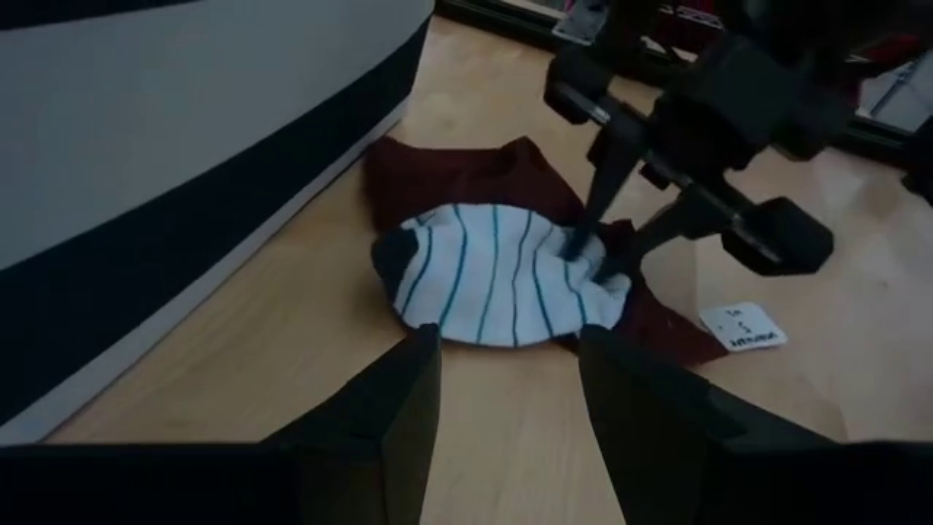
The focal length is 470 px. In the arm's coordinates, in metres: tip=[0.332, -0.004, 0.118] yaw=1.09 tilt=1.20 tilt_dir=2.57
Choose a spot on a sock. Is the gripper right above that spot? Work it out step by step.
Sock: pixel (496, 277)
Going straight down, the gripper lands: below the picture
Offset right in the picture ≈ 0.024 m
Offset up in the picture ≈ 0.123 m
Picture right, in the arm's axes = (cos(yaw), sin(yaw)) = (cos(1.09), sin(1.09)) = (0.462, 0.887)
Picture up, in the arm's axes = (-sin(yaw), cos(yaw)) = (-0.887, 0.462)
Move = offset right × picture right + offset up × picture up = 0.024 × (0.462, 0.887) + 0.123 × (-0.887, 0.462) = (-0.098, 0.078) m
New position = tip + move = (0.332, -0.004) + (-0.098, 0.078) = (0.234, 0.074) m
Length of the move = √((-0.098)² + 0.078²) = 0.125 m
Lined up (within 0.02 m)? 0.125 ≥ 0.02, so no
